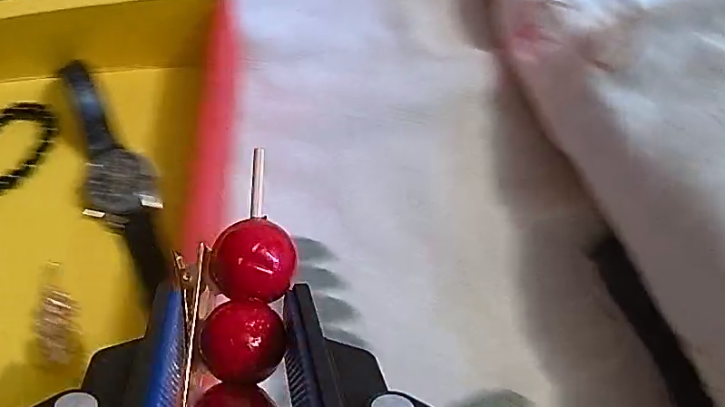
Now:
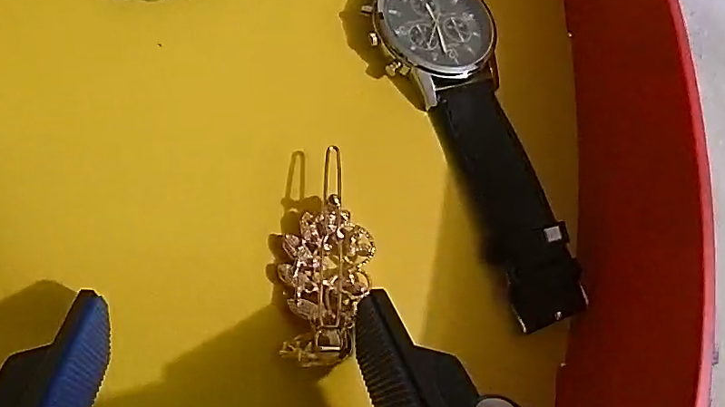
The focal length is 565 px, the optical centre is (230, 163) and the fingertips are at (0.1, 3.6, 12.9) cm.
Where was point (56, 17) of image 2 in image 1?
out of view
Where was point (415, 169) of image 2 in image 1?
[107, 268]
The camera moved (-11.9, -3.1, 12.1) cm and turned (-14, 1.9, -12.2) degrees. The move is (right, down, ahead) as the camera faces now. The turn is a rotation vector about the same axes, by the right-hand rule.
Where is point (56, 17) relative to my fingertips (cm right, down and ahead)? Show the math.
Same point in image 1: out of view, so can't triangulate
Estimated depth ≈ 16.7 cm
Right of the camera ≈ -5.4 cm
Down from the camera ≈ -4.6 cm
Offset = (right, down, depth) - fingertips = (-5.4, -4.6, 16.7) - (0.1, 3.6, 12.9) = (-5.5, -8.2, 3.8) cm
Would the fingertips close on that exact spot? no
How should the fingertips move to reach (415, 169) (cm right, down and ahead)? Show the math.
Same point in image 1: (107, 268)
Lens distortion: small
Without the rotation = (107, 268) rotated by (14, -1.9, 12.2) degrees = (84, 100)
Disparity in x = 84 - 415 = -331 px
Pixels from centre = 84 - 230 = -146 px
Depth = (focal length × move right - pixels from centre × move ahead) / disparity = (565 × (-11.9) - (-146) × 12.1) / (-331) = (-6723.5 - (-1766.6)) / (-331) = -4956.9 / (-331) = 15.0 cm
Right of the camera ≈ 5.1 cm
Down from the camera ≈ 0.2 cm
Offset = (right, down, depth) - fingertips = (5.1, 0.2, 15.0) - (0.1, 3.6, 12.9) = (5.0, -3.4, 2.1) cm
Would the fingertips close on that exact spot? no
